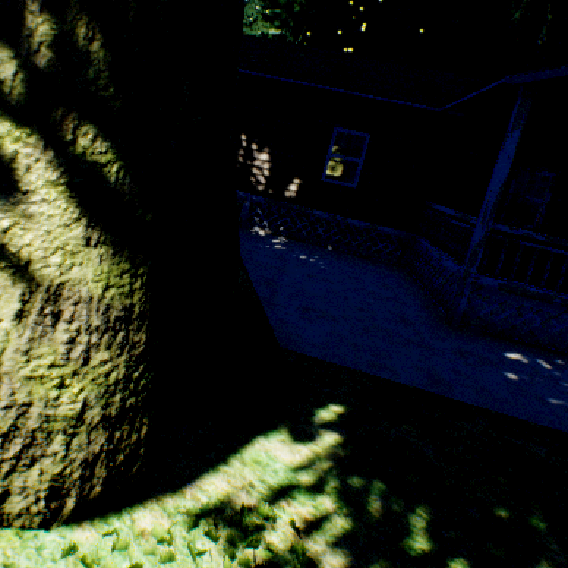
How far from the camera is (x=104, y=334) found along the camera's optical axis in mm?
2694

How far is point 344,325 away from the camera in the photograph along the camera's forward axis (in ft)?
25.7

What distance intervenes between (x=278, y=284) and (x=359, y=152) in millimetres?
15880

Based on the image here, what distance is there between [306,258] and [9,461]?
10068 mm

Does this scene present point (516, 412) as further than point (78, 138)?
Yes

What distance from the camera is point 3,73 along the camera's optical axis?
2.24 meters

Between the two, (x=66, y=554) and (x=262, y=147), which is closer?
(x=66, y=554)

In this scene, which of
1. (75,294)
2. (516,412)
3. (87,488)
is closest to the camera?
(75,294)

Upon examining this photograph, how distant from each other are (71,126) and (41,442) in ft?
5.84

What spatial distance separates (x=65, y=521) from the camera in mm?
2818

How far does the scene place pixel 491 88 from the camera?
8.49m

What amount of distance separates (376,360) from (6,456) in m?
5.04

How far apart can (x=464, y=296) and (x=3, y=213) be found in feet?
27.9

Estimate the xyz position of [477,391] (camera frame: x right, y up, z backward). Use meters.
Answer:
(2.46, -1.33, -6.72)

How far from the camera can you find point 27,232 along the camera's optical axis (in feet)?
7.87

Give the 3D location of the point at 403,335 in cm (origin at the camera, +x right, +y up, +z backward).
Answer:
(189, -78, -815)

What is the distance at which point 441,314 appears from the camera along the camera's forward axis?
10.2m

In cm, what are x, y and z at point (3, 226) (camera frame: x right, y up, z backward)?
(-153, 32, -236)

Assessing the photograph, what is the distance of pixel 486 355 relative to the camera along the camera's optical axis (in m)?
8.37

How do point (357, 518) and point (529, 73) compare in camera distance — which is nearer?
point (357, 518)

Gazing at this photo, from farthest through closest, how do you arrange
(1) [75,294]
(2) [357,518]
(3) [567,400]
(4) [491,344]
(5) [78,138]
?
(4) [491,344], (3) [567,400], (2) [357,518], (1) [75,294], (5) [78,138]

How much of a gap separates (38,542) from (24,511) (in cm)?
19

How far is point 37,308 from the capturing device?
249 cm
